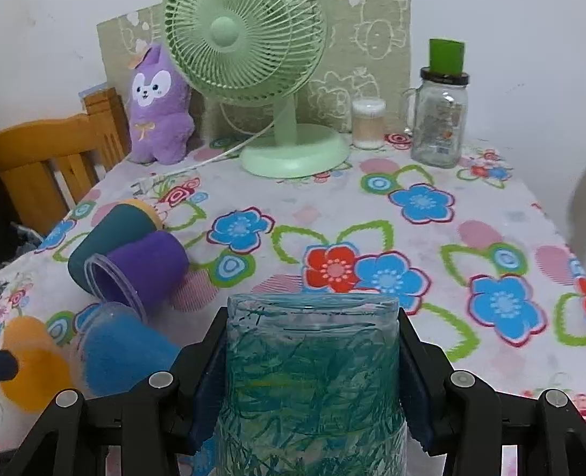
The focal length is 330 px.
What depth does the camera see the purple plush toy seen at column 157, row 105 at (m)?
0.50 m

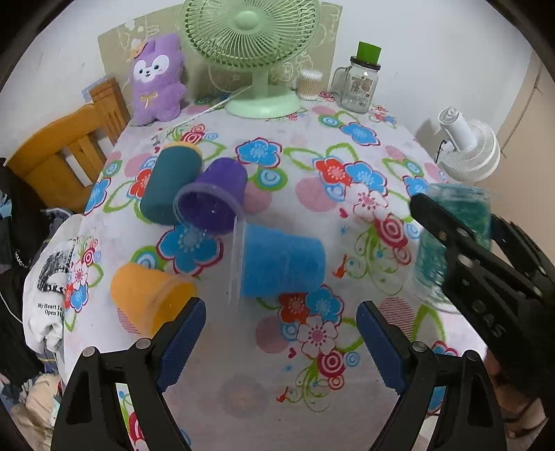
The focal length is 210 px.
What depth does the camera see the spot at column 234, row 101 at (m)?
0.39 m

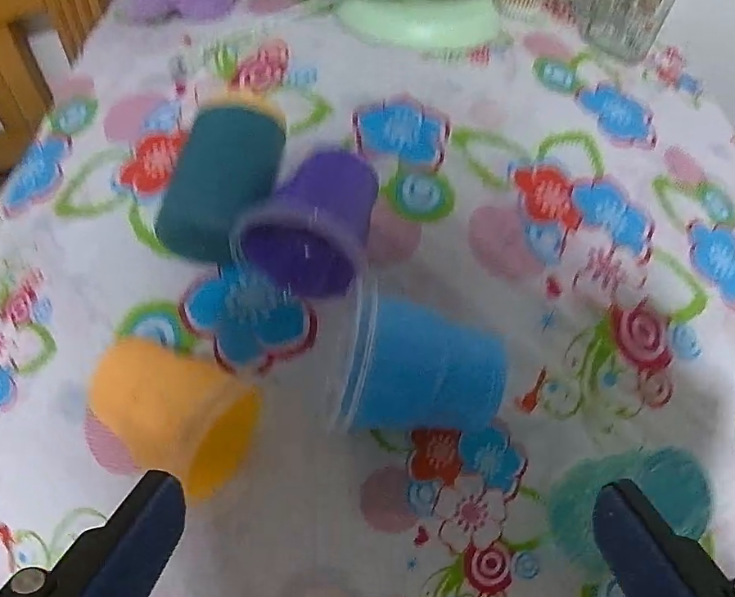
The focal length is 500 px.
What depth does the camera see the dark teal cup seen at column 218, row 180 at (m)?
0.28 m

